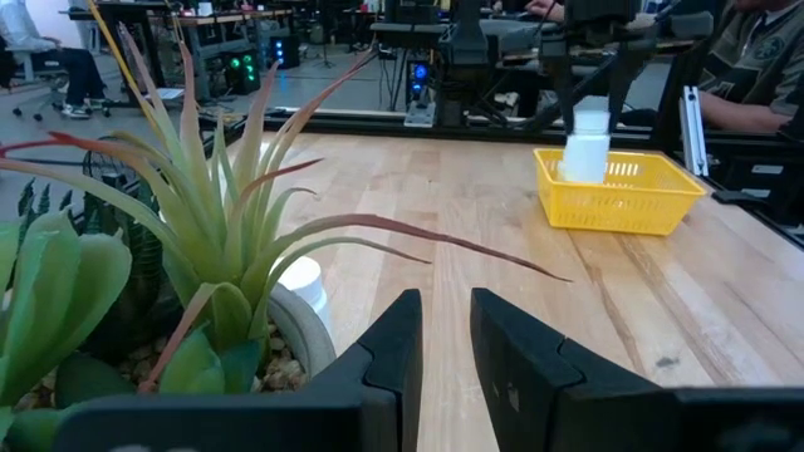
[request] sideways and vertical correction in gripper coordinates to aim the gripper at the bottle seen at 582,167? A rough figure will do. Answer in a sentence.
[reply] Shift 0.18 m to the right and 0.03 m down.
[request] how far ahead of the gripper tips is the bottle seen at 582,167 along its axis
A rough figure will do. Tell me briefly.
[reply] About 0.34 m along the axis.
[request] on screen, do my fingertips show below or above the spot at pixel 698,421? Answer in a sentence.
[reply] In the picture, the fingertips are above the spot at pixel 698,421.
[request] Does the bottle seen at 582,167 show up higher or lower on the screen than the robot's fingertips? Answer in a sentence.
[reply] The bottle seen at 582,167 is higher in the picture.
